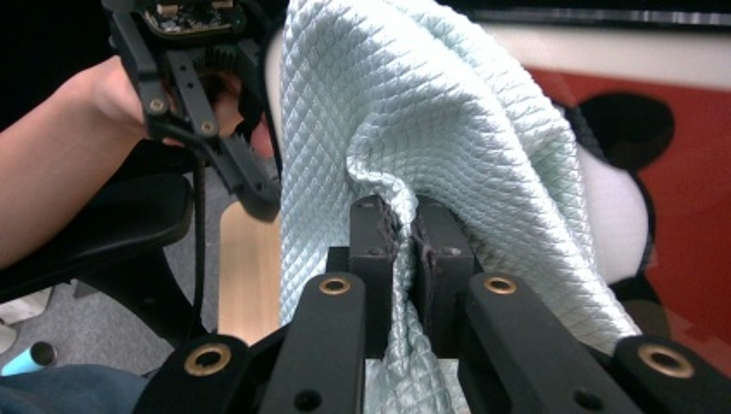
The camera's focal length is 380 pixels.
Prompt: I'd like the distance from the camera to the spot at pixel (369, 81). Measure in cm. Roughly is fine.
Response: 8 centimeters

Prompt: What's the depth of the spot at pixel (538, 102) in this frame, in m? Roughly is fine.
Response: 0.08 meters

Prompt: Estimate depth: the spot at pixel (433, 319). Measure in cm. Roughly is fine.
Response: 8 centimeters

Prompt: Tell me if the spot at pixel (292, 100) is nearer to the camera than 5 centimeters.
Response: no

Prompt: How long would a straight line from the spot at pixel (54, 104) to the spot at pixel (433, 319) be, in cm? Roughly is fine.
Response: 31 centimeters

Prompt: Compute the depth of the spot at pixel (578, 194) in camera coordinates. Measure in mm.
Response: 87 millimeters

